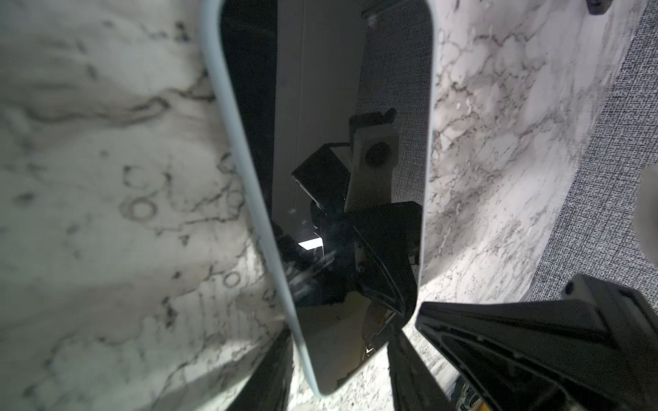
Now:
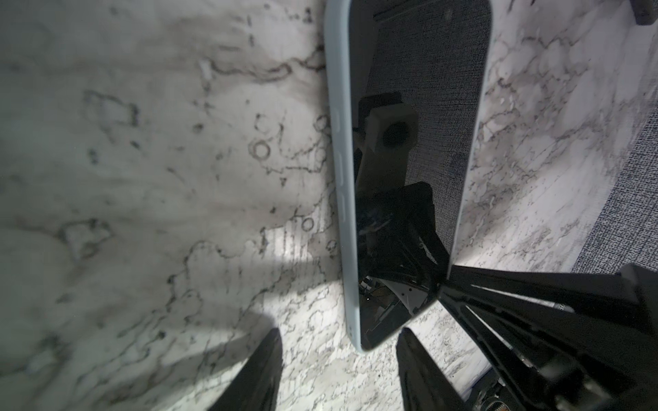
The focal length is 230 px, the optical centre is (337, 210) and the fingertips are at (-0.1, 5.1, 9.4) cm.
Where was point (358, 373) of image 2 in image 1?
[327, 409]
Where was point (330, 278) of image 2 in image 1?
[273, 328]
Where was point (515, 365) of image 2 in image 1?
[499, 391]
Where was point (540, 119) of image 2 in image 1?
[501, 118]
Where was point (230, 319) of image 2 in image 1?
[139, 408]
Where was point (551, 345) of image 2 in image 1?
[533, 370]
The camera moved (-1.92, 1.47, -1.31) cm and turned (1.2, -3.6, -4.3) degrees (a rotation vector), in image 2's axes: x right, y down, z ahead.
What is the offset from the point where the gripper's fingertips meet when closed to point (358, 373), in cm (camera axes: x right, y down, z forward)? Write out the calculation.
Match in image 1: (327, 409)
Lens distortion: small
With the camera's turn undone = (327, 409) rotated by (-1.2, 3.6, 4.3) degrees = (326, 416)
Shift in y = 416 − 373 = 43 px
Pixels from centre = 416 − 210 = 206 px
Depth = (focal length × move down − pixels from centre × move ahead) ÷ shift = (230 × 1.47 − 206 × (-1.31)) ÷ 43 = (338.1 − (-269.86)) ÷ 43 = 607.96 ÷ 43 = 14.1 cm
Right of the camera ≈ 1.2 cm
Down from the camera ≈ 9.3 cm
From the fingertips = (right, down, depth) − fingertips = (1.2, 9.3, 14.1) − (-0.1, 5.1, 9.4) = (1.3, 4.2, 4.7) cm
If I closed now, would that point be between the fingertips? no
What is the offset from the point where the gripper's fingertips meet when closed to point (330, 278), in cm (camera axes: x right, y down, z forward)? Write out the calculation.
Match in image 1: (273, 328)
Lens distortion: small
With the camera's turn undone = (273, 328) rotated by (-1.2, 3.6, 4.3) degrees = (279, 328)
Shift in x = 279 − 330 = -51 px
Pixels from centre = 279 − 337 = -58 px
Depth = (focal length × move right − pixels from centre × move ahead) ÷ shift = (230 × (-1.92) − (-58) × (-1.31)) ÷ (-51) = (-441.6 − 75.98) ÷ (-51) = -517.58 ÷ (-51) = 10.1 cm
Right of the camera ≈ -0.3 cm
Down from the camera ≈ 2.8 cm
From the fingertips = (right, down, depth) − fingertips = (-0.3, 2.8, 10.1) − (-0.1, 5.1, 9.4) = (-0.2, -2.3, 0.7) cm
If I closed now, would that point be between the fingertips? no
